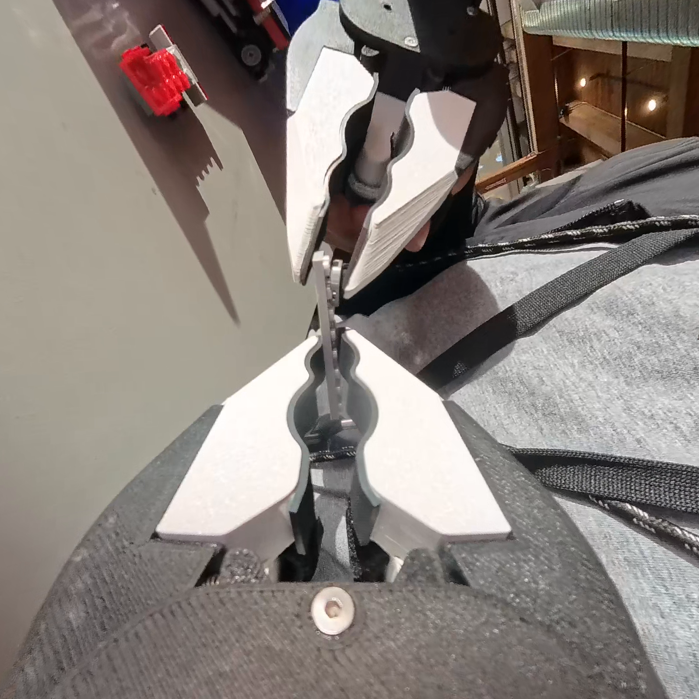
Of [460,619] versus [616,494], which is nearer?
[460,619]

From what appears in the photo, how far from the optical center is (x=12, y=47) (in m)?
0.11

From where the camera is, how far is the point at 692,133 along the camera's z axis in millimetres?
3247

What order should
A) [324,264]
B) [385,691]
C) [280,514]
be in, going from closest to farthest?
[385,691], [280,514], [324,264]

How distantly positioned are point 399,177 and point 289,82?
0.06 metres

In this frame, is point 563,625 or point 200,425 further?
point 200,425

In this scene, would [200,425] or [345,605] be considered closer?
[345,605]

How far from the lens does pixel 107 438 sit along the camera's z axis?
0.10m

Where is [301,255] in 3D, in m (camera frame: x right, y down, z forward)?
(-0.017, -0.032, 0.123)

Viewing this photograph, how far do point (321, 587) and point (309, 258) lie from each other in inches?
3.95

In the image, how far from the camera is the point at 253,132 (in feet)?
0.86

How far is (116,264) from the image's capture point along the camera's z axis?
12.5cm

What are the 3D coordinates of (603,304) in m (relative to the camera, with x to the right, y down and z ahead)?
(0.116, -0.020, 0.171)

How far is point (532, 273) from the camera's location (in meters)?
0.21

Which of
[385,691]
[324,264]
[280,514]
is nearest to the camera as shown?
[385,691]

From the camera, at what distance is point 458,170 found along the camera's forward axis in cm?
14.0

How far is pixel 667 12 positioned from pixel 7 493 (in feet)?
13.29

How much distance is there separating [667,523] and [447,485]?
0.09 meters

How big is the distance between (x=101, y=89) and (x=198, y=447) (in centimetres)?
15.7

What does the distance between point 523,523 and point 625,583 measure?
0.08m

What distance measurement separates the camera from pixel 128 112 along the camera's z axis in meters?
0.15

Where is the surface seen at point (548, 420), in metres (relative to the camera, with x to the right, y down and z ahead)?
(0.081, 0.030, 0.148)

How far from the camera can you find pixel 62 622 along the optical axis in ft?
0.16
